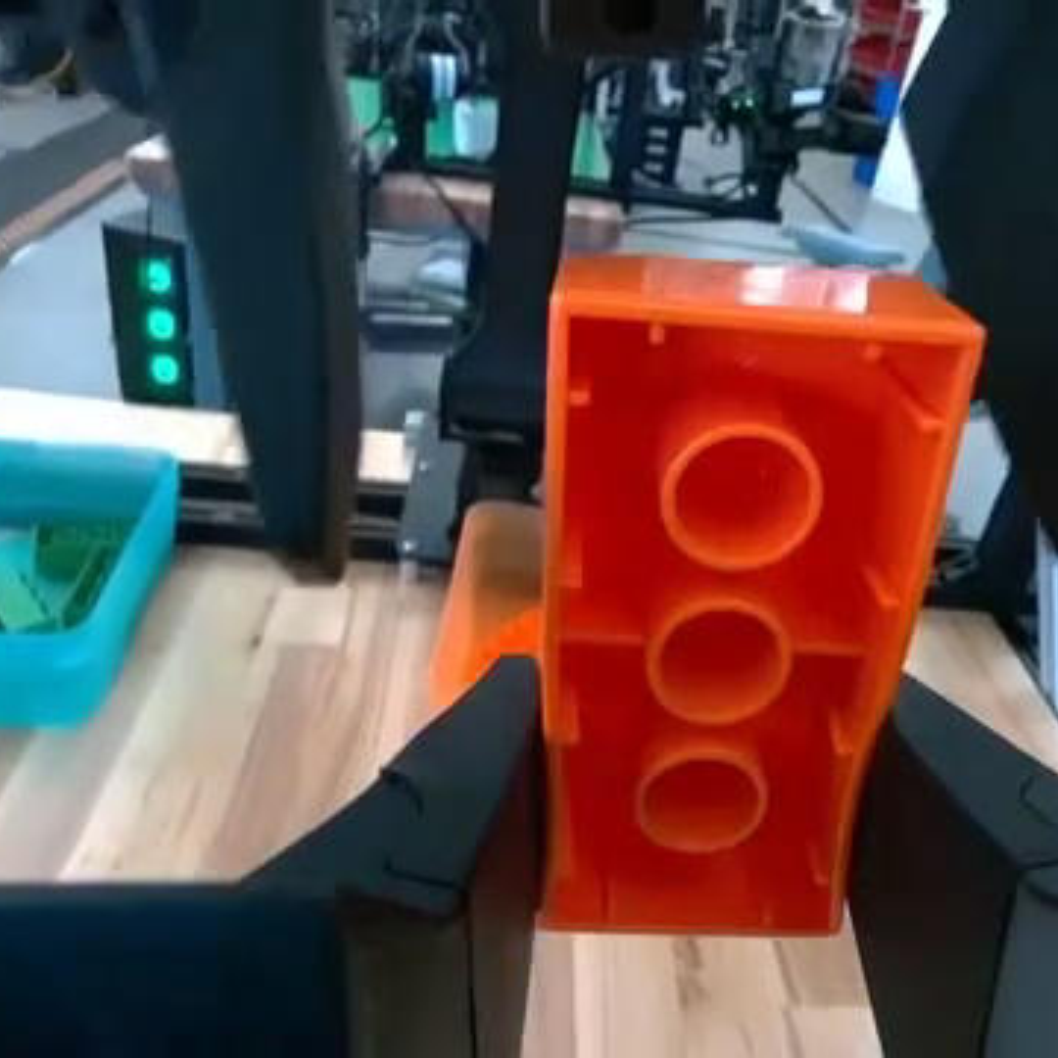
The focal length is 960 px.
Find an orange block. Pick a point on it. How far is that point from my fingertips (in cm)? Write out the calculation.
Where the fingertips would meet: pixel (688, 703), depth: about 11.0 cm
Orange block: pixel (739, 589), depth: about 8.5 cm
Ahead = object depth - fingertip depth = 8.5 - 11.0 = -2.5 cm
Right of the fingertips: about 0.2 cm
Down from the fingertips: about -1.4 cm
Distance = sqrt(ahead^2 + right^2 + down^2) = sqrt((-2.5)^2 + 0.2^2 + (-1.4)^2) = 2.9 cm
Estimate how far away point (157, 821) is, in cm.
43.9
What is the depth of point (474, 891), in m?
0.063
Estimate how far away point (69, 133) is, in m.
4.900
